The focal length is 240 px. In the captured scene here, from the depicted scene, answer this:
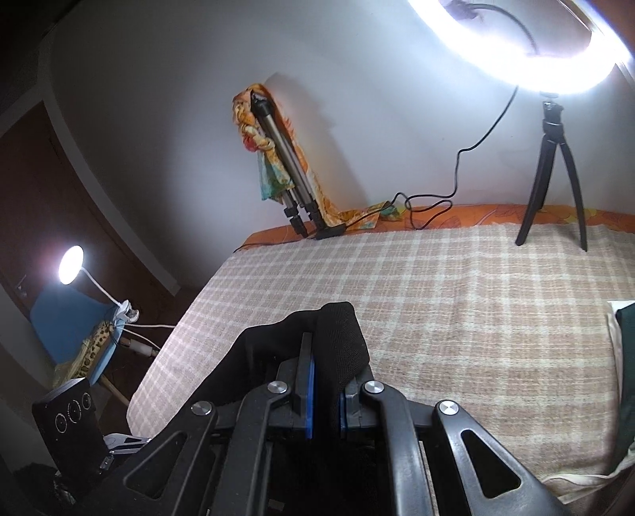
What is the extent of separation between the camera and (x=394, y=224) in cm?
42.1

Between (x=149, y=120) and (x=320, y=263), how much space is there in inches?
28.89

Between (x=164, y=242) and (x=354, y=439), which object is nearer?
(x=354, y=439)

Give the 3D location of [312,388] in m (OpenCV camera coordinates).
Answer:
(-0.002, 0.041, 0.080)

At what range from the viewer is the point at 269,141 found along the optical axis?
0.38m

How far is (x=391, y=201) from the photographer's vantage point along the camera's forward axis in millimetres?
452

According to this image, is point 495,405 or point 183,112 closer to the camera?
point 495,405

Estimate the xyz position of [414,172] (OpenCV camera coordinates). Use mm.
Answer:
(172, -183, 379)

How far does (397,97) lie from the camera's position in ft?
0.94

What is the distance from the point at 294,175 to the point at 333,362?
1.349ft

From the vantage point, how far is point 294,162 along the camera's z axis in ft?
1.38

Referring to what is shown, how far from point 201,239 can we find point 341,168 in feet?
2.37

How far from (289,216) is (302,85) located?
0.900ft

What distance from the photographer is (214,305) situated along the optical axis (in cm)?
50.8

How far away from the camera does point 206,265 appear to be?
3.577ft

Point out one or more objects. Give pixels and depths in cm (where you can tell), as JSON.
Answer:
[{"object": "desk lamp", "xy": [72, 264]}, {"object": "black garment", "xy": [337, 337]}, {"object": "colourful cloth", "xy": [274, 161], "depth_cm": 41.0}, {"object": "small black tripod", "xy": [552, 126]}]

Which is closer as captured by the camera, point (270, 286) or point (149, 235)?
point (270, 286)

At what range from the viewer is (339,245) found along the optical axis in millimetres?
448
